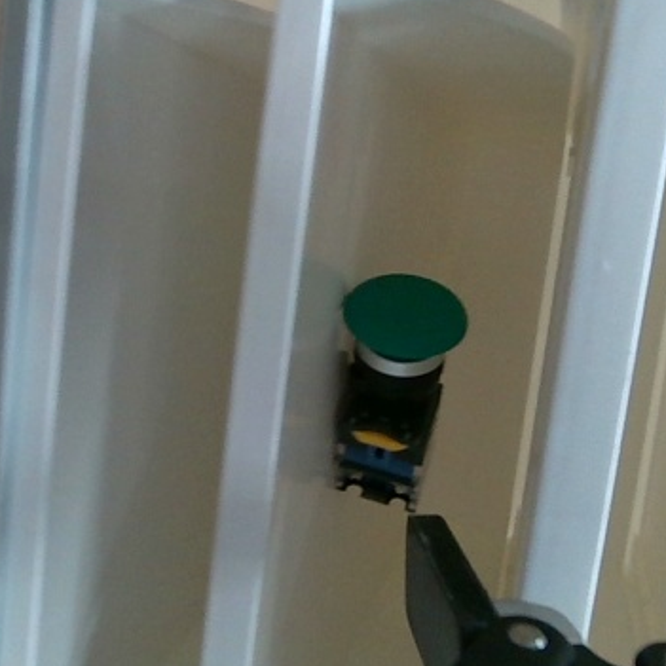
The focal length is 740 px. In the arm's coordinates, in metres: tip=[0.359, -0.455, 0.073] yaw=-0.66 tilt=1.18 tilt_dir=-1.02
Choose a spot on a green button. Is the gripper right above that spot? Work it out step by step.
Green button: at (405, 315)
Where the gripper would land: (193, 534)
Gap right in the picture ≈ 0.095 m
Gap up in the picture ≈ 0.013 m
Picture right, in the arm's axes = (cos(yaw), sin(yaw)) = (cos(-0.66), sin(-0.66)) = (0.790, -0.613)
Picture up, in the arm's axes = (-sin(yaw), cos(yaw)) = (0.613, 0.790)
Move = gap right × picture right + gap up × picture up = 0.095 × (0.790, -0.613) + 0.013 × (0.613, 0.790) = (0.083, -0.048) m
Target = tip + move = (0.359, -0.455) + (0.083, -0.048) = (0.442, -0.503) m
Distance to move = √(0.083² + (-0.048)²) = 0.096 m
Lined up (within 0.02 m)? 0.096 ≥ 0.02, so no
